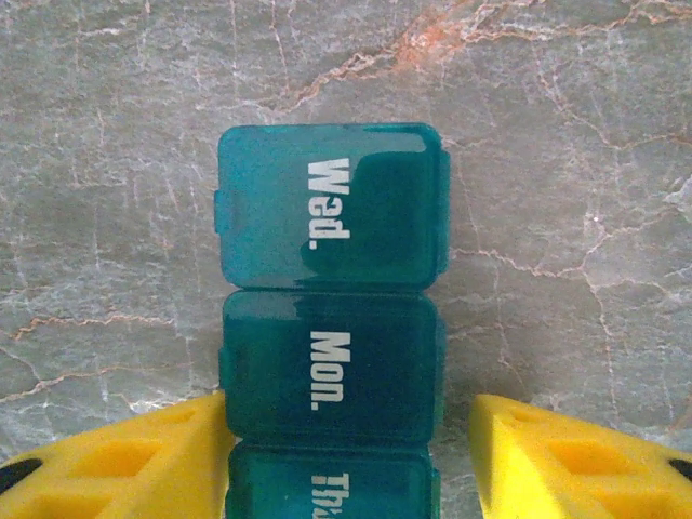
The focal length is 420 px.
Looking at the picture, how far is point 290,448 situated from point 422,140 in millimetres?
61

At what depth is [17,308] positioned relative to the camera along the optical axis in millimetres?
104

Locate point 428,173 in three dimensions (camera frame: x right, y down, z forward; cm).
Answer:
(1.3, -1.4, 7.1)

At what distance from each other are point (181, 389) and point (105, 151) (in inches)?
2.35

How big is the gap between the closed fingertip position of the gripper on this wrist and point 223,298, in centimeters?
4.0

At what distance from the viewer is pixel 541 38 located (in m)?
0.088

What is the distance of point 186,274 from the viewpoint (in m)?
0.100

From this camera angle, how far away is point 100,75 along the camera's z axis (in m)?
0.096

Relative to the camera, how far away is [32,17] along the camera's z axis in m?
0.096

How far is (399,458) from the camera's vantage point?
0.256 feet

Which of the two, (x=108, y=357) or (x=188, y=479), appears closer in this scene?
(x=188, y=479)

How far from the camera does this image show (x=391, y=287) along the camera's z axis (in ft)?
0.245

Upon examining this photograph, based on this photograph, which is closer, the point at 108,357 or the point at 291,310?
the point at 291,310

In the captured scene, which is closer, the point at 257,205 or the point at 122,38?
the point at 257,205

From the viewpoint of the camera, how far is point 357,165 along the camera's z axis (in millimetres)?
71

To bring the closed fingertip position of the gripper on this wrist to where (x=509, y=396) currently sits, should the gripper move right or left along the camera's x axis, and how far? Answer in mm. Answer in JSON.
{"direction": "right", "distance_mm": 36}

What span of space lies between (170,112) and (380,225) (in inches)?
2.32

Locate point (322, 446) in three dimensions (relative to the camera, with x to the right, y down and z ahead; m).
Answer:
(-0.005, 0.036, 0.079)

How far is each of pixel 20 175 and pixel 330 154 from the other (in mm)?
82

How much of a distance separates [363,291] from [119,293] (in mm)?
64

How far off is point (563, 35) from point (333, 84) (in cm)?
5.0

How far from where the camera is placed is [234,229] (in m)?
0.075

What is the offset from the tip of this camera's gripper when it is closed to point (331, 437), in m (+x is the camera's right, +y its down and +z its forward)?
(-0.004, -0.001, -0.015)

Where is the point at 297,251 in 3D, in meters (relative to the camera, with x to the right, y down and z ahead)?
(-0.009, -0.001, 0.074)
